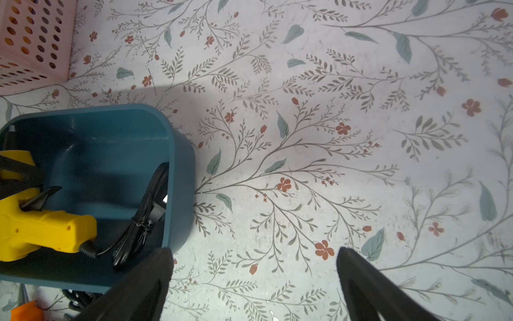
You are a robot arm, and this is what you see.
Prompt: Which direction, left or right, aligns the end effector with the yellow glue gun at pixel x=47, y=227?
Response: Left

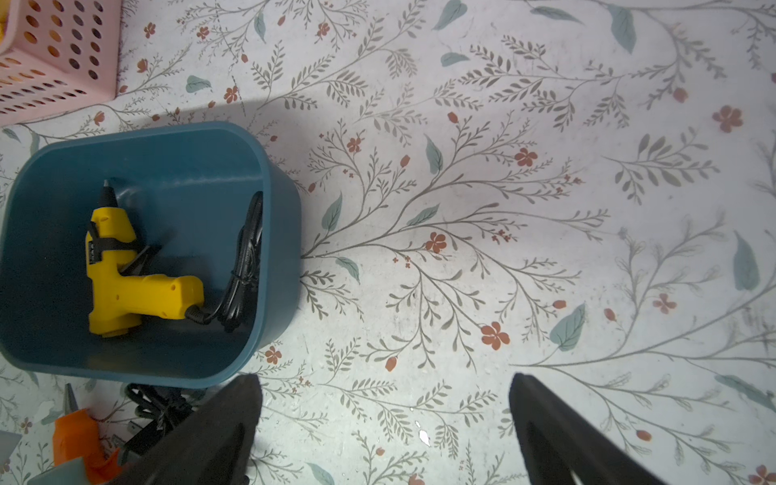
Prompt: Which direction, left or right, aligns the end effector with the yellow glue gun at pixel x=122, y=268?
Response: Left

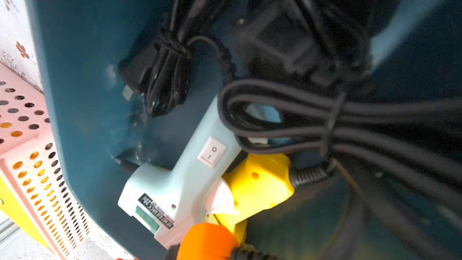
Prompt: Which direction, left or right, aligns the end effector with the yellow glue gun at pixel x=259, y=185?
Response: Right

